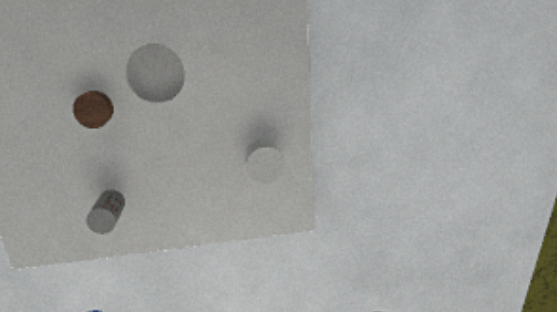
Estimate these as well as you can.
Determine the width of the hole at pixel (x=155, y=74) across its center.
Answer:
approximately 0.029 metres
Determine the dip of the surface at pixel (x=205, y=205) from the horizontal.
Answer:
approximately 0°
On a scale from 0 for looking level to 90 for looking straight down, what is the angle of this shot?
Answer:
approximately 70°
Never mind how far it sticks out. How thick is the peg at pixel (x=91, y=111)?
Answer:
approximately 0.018 metres
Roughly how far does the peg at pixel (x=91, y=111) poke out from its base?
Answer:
approximately 0.008 metres
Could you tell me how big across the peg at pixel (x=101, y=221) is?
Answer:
approximately 0.014 metres
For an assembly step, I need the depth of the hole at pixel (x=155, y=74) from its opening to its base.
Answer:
approximately 0.005 metres
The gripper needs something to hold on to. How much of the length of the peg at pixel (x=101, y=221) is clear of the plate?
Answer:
approximately 0.025 metres
